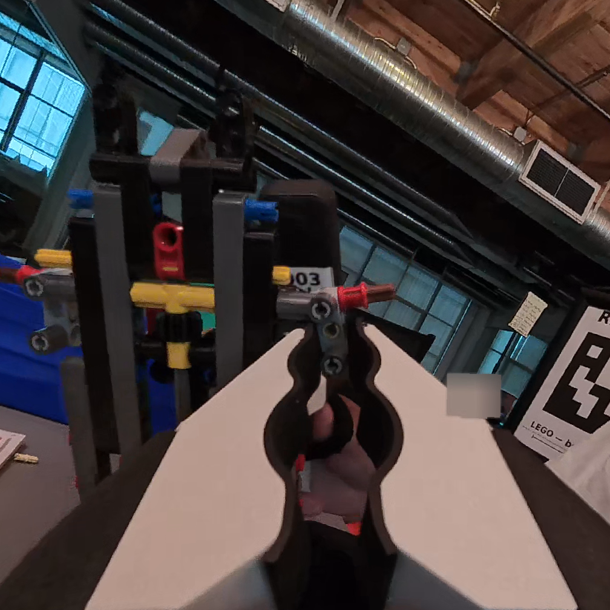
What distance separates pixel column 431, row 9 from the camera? Approximately 417 centimeters.
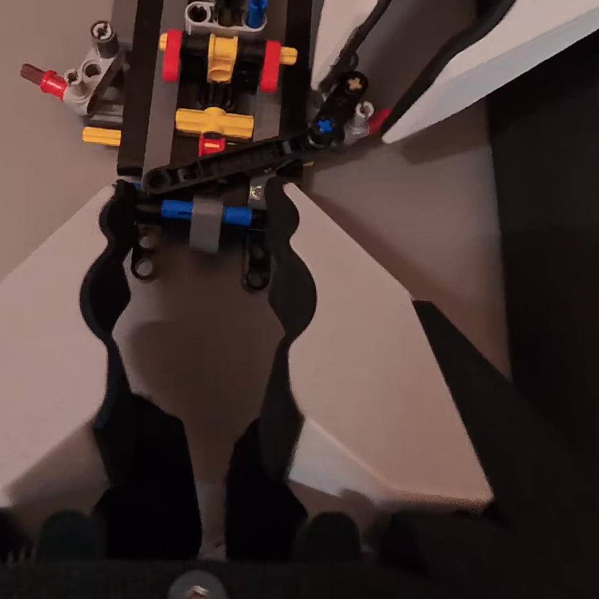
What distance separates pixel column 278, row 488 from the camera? Approximately 15 centimeters.
